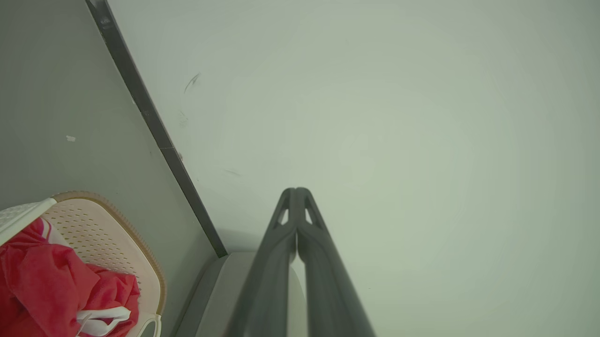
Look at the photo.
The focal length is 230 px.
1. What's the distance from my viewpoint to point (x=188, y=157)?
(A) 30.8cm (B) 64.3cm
B
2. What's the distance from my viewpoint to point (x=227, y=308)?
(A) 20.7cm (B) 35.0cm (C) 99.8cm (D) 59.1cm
D
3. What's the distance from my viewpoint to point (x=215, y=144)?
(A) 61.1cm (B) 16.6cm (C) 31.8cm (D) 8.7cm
A
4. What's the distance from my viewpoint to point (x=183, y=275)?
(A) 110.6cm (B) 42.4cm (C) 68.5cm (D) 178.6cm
C
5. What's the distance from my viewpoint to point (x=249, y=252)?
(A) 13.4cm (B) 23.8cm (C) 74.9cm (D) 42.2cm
C
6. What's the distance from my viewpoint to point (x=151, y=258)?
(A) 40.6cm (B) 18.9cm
A
